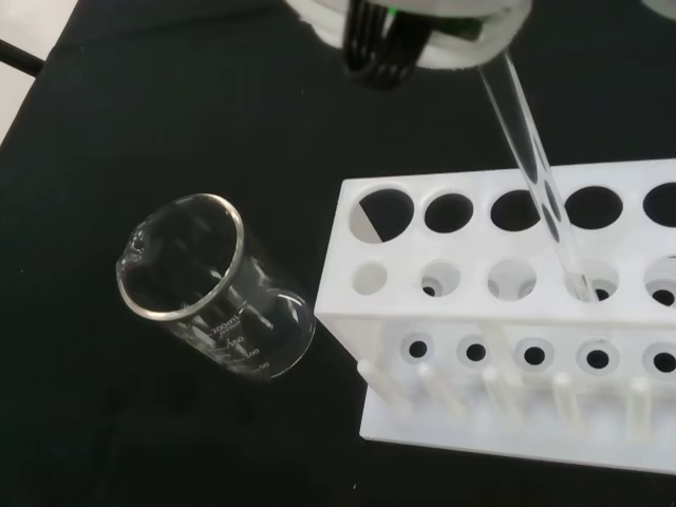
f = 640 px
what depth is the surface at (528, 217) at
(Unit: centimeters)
It's about 36.7 centimeters away.
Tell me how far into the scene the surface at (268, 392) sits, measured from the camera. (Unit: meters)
It's 0.369 meters away.
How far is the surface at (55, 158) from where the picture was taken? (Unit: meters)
The surface at (55, 158) sits about 0.557 meters away.
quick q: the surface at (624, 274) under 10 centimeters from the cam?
No
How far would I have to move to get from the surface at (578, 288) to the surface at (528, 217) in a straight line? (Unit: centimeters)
~12.6 centimeters
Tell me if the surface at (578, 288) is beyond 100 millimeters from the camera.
Yes
